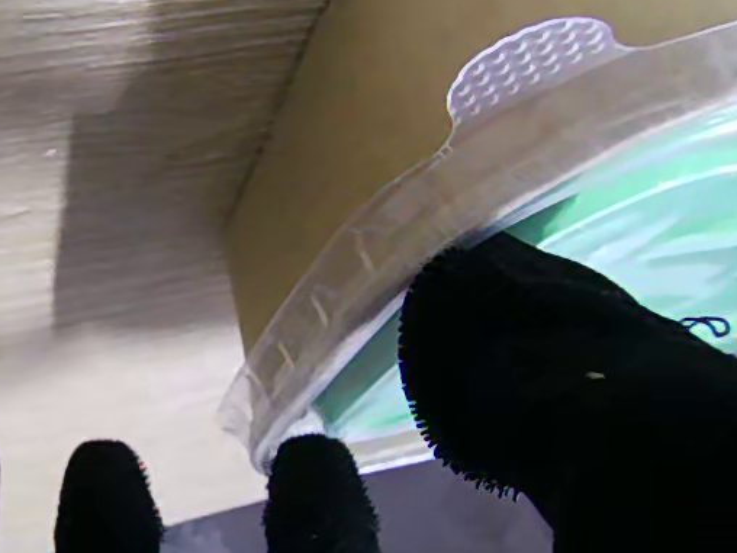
[request] What's the range from the camera to the spot at x=293, y=177? Use a full sentence.
[reply] As far as I can tell, the spot at x=293, y=177 is 122 mm from the camera.
[request] Would the spot at x=521, y=378 be farther from the viewpoint than the spot at x=380, y=18?
[reply] no
[request] How far is the spot at x=341, y=99 from me, looking through this camera? Use a full sentence.
[reply] In camera coordinates, the spot at x=341, y=99 has a depth of 110 mm.
[request] Which is further off, the spot at x=507, y=366 or the spot at x=102, y=166? Use a full sentence.
[reply] Between the spot at x=102, y=166 and the spot at x=507, y=366, the one that lies farther from the camera is the spot at x=102, y=166.
[request] What's the range from the camera to the spot at x=643, y=138? Use a full sentence.
[reply] From the viewpoint of this photo, the spot at x=643, y=138 is 91 mm away.
[request] Say how far the spot at x=380, y=18 is from the spot at x=102, y=166. Use a full sentence.
[reply] In the real scene, the spot at x=380, y=18 and the spot at x=102, y=166 are separated by 51 mm, point to point.
